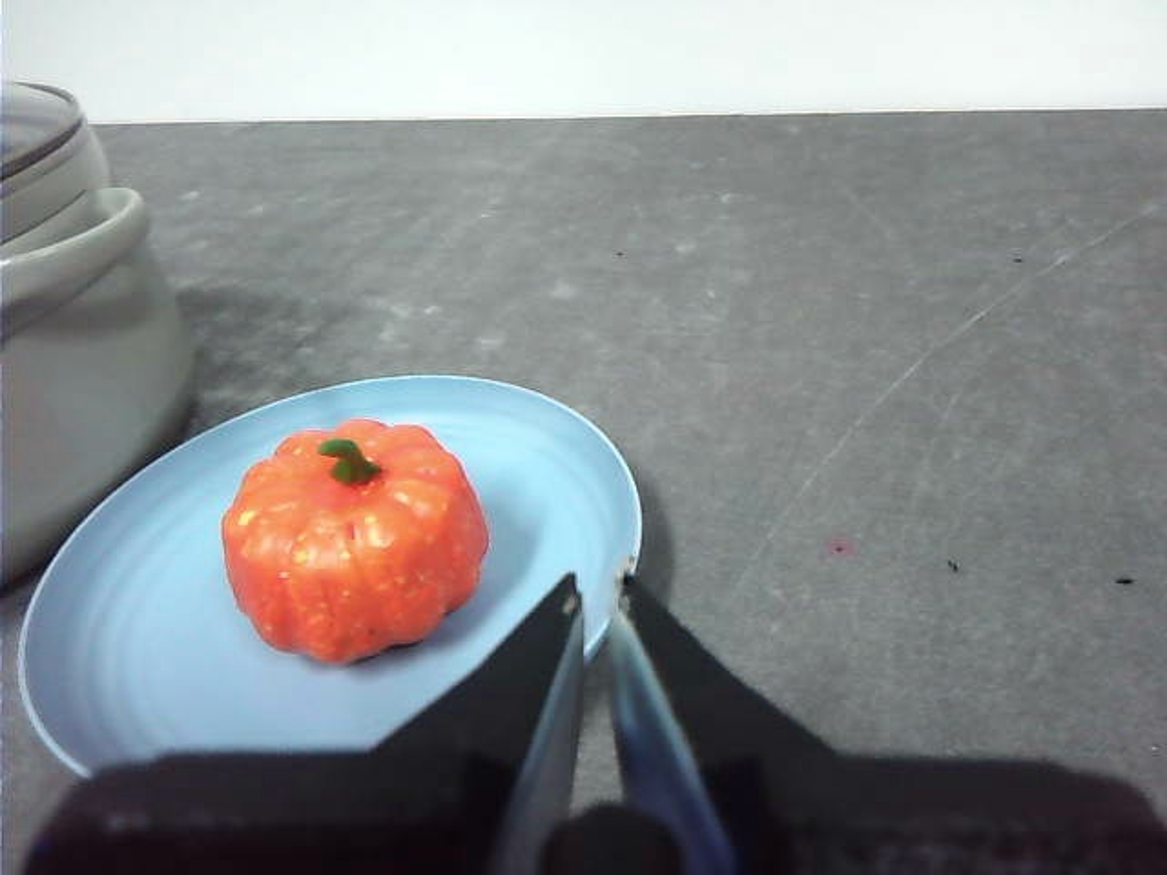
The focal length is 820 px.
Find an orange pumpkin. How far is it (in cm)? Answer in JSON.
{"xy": [354, 538], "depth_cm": 23.6}
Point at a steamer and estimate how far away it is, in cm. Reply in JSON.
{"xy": [75, 347], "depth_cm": 28.2}
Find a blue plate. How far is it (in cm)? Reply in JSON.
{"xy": [126, 600], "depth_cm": 28.6}
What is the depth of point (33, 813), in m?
0.231
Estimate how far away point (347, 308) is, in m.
0.469
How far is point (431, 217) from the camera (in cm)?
57.3
